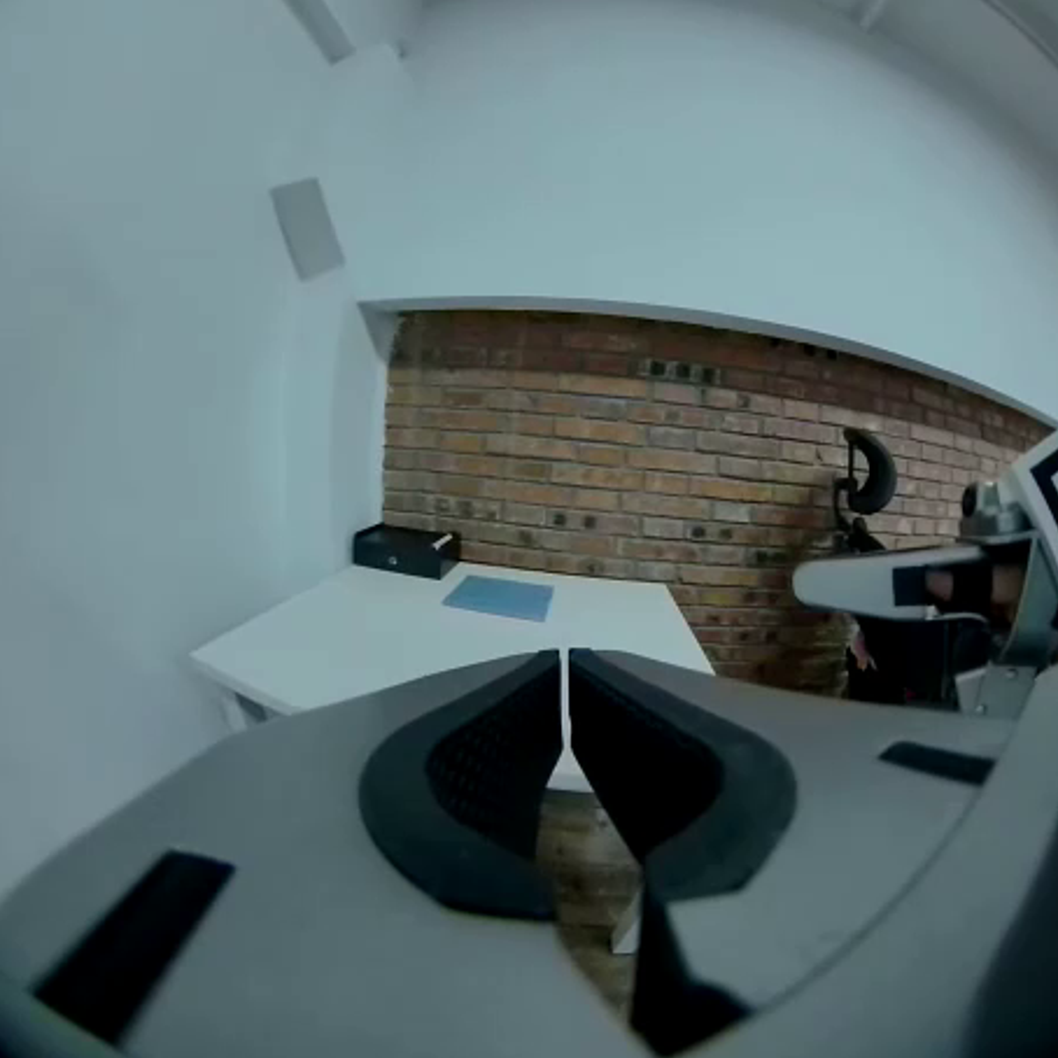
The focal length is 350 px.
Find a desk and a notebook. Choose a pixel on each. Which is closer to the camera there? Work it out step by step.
Desk: at (415, 618), depth: about 61.4 cm
Notebook: at (499, 600), depth: about 73.5 cm
Compare the depths: 61.4 < 73.5
Closer: desk
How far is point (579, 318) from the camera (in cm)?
86.7
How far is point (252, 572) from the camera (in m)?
0.642
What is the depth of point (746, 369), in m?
0.849
